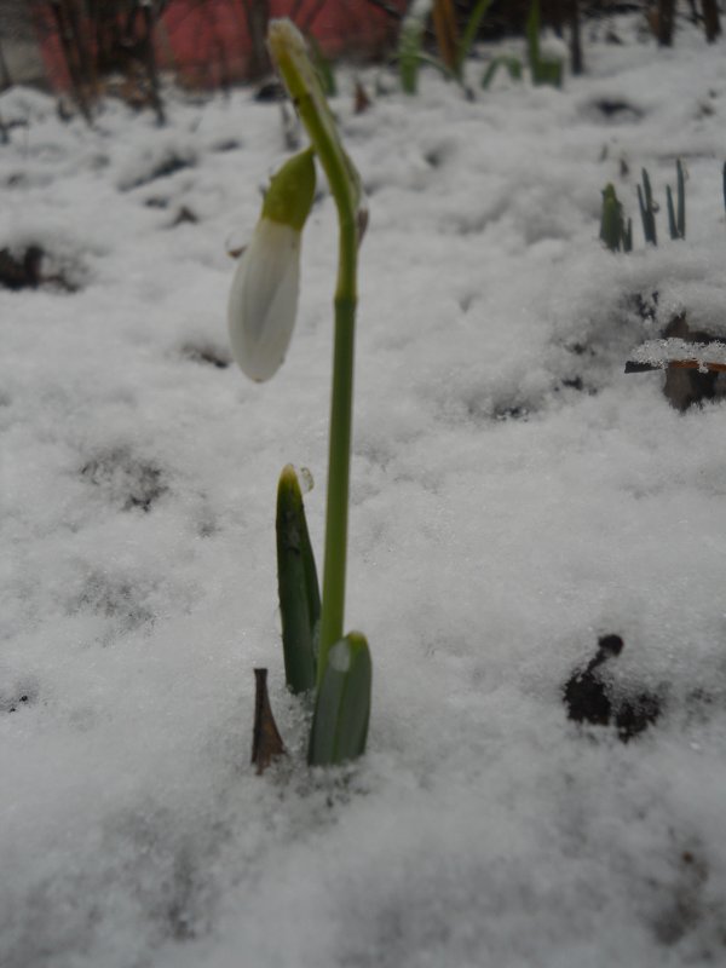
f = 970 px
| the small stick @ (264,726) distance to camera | 15.0 cm. |
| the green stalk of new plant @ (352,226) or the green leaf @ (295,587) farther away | The green leaf. |
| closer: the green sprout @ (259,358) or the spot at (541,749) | The green sprout @ (259,358). |
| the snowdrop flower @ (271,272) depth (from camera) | 12.2 cm. |
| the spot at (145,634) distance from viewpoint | 18.5 cm. |
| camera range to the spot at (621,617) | 17.2 cm. |
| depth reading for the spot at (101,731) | 16.4 cm. |
